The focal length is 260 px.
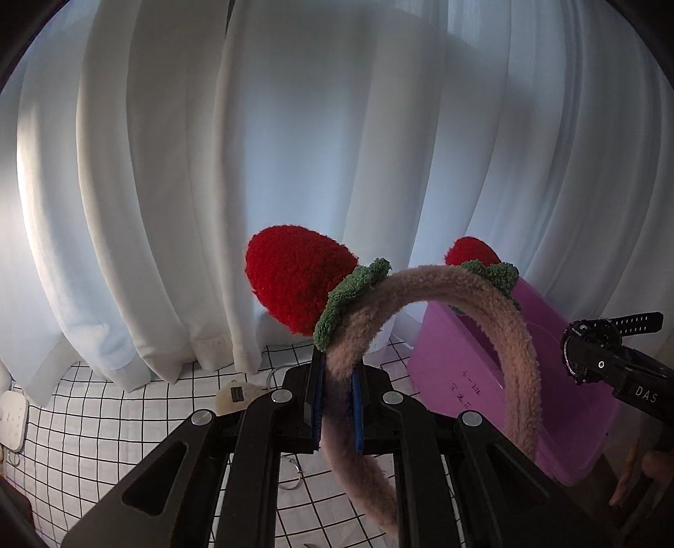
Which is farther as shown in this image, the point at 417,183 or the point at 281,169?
the point at 281,169

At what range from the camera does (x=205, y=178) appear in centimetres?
23.0

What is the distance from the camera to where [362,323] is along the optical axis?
10.6 cm

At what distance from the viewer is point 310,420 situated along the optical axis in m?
0.072

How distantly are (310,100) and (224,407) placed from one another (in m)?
0.410

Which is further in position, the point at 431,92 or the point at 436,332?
the point at 436,332

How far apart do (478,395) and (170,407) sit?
44.6cm

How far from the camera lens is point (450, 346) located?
1.020 ft

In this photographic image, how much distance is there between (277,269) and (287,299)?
0.052 ft

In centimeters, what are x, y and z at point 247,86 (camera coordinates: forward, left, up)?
(20.5, 9.5, 20.8)

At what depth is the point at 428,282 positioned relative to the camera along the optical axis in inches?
4.59

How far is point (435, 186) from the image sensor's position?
0.352 m

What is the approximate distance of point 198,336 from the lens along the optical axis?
34.5 cm

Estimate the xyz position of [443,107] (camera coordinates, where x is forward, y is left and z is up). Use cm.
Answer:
(26.5, -14.2, 23.0)

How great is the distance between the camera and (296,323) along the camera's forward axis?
11.7 cm

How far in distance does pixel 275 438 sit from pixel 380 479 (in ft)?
0.163

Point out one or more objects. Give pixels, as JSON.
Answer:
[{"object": "pink headband", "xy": [512, 358]}]

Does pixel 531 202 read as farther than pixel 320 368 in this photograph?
Yes
